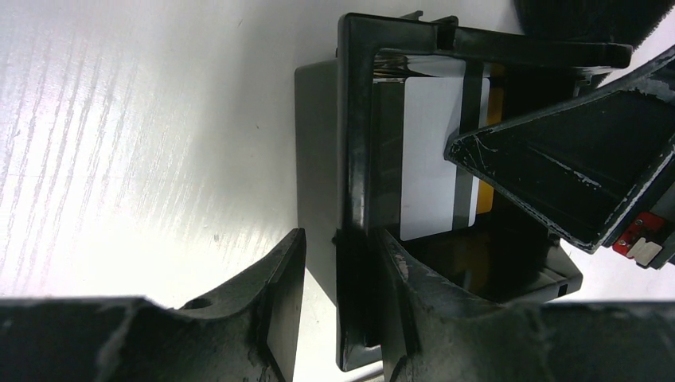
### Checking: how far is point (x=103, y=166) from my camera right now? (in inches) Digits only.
5.6

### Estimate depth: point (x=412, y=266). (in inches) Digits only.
3.9

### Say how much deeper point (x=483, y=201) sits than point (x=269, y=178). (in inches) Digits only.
1.6

